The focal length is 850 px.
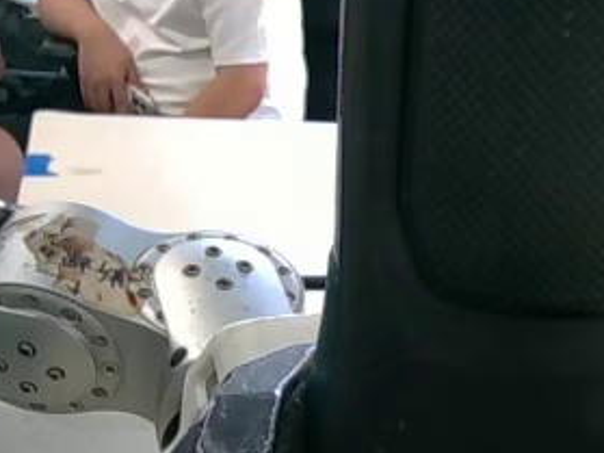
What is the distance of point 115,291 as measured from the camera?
0.27 meters

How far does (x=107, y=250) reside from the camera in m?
0.28

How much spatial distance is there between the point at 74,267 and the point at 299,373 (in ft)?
0.66

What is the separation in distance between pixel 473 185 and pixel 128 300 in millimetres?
215

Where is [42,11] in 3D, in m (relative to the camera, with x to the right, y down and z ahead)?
(-0.405, -0.338, 1.442)

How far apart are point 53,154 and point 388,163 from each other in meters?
0.60

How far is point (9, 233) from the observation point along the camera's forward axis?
0.924 feet

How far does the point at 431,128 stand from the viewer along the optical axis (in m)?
0.06

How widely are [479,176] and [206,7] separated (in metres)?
1.26

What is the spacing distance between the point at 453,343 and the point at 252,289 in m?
0.20

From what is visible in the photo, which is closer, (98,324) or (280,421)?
(280,421)

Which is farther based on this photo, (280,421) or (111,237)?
(111,237)

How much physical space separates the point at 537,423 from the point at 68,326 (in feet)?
0.71

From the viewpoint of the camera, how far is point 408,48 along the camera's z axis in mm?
62

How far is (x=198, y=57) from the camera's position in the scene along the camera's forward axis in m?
1.30

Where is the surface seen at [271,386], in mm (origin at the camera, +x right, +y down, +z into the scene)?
(-3, 15, 80)

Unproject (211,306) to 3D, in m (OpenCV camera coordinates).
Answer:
(-0.026, 0.025, 0.262)

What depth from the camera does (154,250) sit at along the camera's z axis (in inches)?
11.04

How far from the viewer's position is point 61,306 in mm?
263

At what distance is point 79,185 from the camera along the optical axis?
0.58 metres
